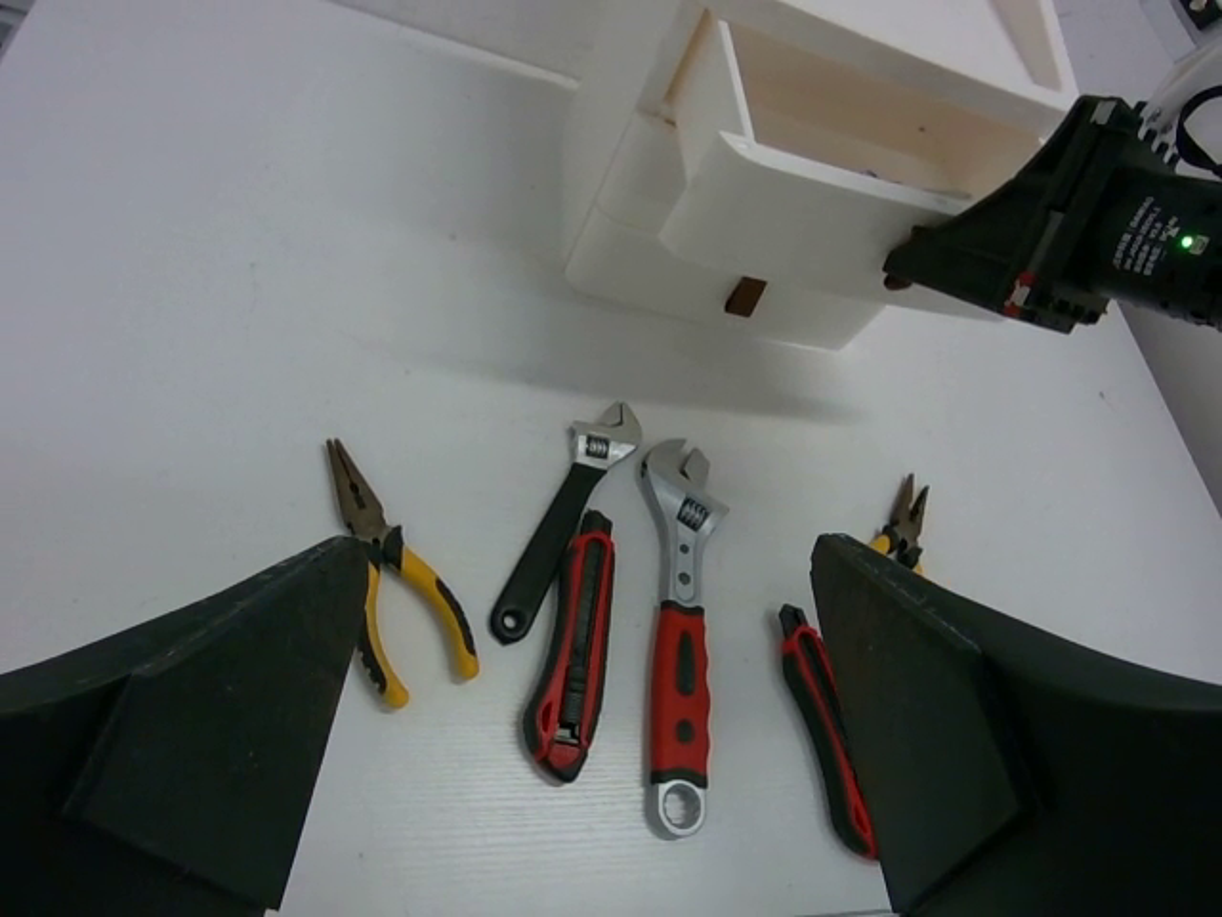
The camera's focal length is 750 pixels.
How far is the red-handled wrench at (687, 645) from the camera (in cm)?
47.6
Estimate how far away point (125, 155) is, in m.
0.490
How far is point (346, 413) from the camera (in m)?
0.458
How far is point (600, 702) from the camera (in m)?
0.417
